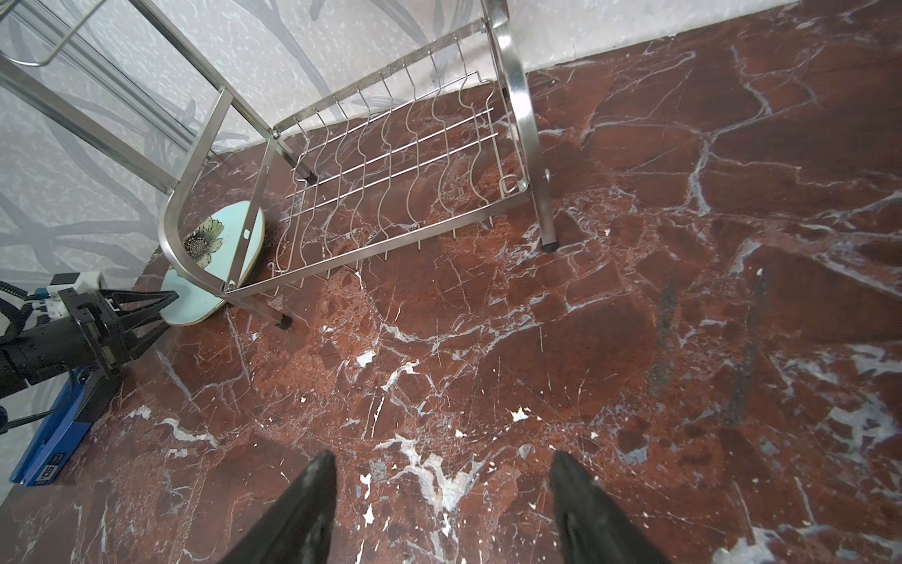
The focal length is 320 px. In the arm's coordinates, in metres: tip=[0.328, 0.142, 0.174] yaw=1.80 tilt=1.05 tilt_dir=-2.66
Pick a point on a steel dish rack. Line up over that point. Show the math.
Steel dish rack: at (427, 136)
Going straight down, the gripper lands at: (526, 477)
Gap right in the image: about -0.077 m
Gap up in the image: about 0.382 m
Image right, in the arm's axes = (cos(yaw), sin(yaw)) = (cos(1.80), sin(1.80)) = (-0.227, 0.974)
Image up, in the arm's axes = (-sin(yaw), cos(yaw)) = (-0.974, -0.227)
Move = gap right * image right + gap up * image up = -0.077 * (-0.227, 0.974) + 0.382 * (-0.974, -0.227) = (-0.355, -0.162) m
Target = tip + move = (0.328, 0.142) + (-0.355, -0.162) = (-0.027, -0.020) m
Length of the move = sqrt((-0.355)^2 + (-0.162)^2) = 0.390 m
Already lined up (within 0.02 m)? 0.390 >= 0.02, so no
